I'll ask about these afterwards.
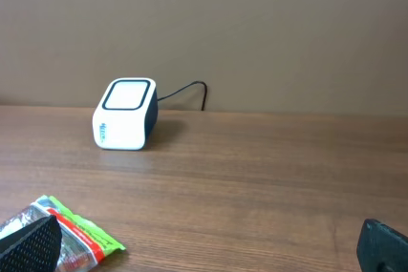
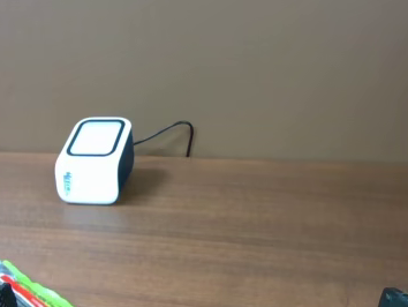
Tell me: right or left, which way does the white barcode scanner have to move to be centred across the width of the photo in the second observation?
Right.
